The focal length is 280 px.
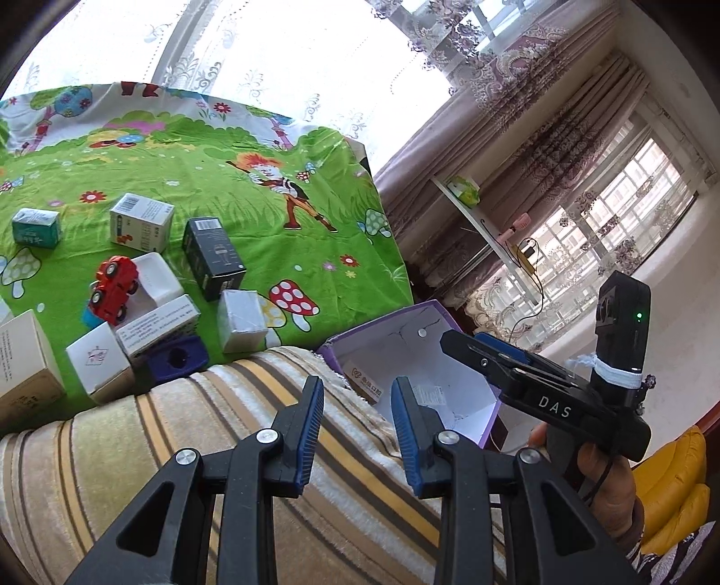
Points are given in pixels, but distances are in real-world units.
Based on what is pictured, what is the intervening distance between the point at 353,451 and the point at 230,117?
70.0 centimetres

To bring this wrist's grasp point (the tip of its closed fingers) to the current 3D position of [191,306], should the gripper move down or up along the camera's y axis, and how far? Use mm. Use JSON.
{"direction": "up", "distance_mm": 39}

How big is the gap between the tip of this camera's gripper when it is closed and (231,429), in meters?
0.074

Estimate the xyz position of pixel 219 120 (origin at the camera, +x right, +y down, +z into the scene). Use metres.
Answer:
(-0.309, -0.434, 0.466)

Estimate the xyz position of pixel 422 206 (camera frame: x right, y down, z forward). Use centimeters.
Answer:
(33.0, -51.4, 126.4)

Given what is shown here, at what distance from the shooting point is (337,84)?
635mm

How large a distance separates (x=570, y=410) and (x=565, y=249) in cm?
175.3

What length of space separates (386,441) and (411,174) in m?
1.029

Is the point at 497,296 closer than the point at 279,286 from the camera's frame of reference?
No

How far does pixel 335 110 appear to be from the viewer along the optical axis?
2.399 ft

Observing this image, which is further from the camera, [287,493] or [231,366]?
[231,366]

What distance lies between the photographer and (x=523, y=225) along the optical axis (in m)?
0.965

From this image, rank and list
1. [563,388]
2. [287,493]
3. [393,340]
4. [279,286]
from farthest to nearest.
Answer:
[393,340], [279,286], [563,388], [287,493]

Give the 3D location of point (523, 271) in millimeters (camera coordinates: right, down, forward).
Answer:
(795, -188, 1131)

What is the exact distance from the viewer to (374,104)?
77.2cm

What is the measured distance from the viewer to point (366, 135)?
0.878 metres

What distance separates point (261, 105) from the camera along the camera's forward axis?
573mm

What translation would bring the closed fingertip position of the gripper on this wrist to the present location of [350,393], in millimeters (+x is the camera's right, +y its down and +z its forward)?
(-3, 32, 90)

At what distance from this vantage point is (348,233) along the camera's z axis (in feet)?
1.584

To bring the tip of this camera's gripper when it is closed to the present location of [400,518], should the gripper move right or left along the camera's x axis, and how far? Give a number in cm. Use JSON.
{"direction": "right", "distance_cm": 2.5}

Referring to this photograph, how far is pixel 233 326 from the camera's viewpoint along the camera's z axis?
208 millimetres

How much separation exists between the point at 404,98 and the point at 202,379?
1.073 metres

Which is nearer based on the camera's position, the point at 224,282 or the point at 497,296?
the point at 224,282

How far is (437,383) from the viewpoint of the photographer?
543 mm

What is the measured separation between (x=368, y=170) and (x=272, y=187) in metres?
0.202

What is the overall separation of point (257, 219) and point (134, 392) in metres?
0.291

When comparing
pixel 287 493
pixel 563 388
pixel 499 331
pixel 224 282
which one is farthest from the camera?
pixel 499 331
